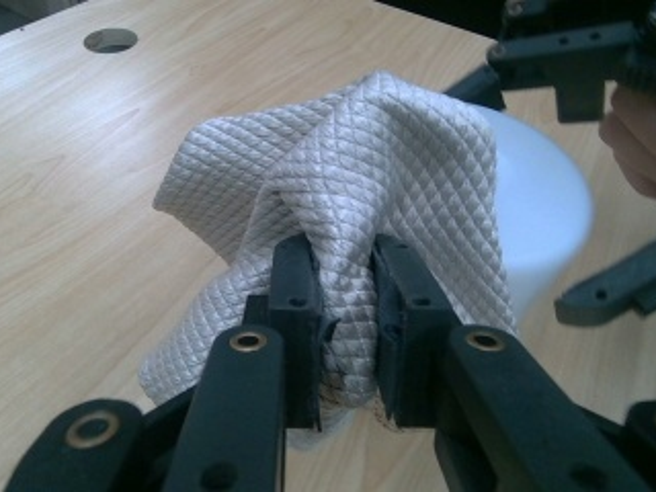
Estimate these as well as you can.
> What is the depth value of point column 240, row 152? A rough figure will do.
11 cm.
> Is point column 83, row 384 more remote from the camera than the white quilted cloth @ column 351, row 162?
Yes.
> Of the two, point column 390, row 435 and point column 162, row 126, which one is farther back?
Point column 162, row 126.
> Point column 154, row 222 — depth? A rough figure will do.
28 cm.
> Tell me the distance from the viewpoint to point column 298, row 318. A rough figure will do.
7 cm.
